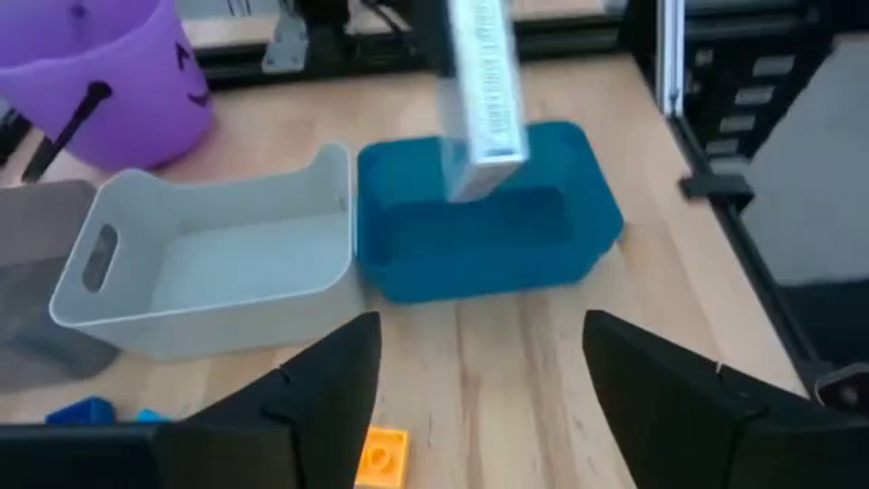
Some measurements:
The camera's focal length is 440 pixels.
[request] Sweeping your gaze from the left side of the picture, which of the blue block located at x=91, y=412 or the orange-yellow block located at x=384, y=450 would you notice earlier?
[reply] the blue block
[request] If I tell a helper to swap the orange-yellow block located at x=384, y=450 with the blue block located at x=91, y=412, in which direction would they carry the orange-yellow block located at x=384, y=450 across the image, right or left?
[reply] left
